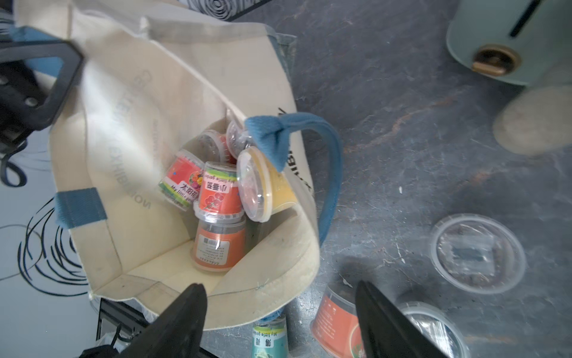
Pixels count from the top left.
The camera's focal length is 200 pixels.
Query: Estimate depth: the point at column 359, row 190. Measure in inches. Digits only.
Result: 12.1
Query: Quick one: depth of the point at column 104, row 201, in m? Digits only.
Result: 0.247
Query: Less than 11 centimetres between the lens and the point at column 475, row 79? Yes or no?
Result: No.
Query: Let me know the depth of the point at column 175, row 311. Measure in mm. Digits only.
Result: 73
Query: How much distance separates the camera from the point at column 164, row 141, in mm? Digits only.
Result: 279
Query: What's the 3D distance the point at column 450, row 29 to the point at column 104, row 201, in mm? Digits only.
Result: 477
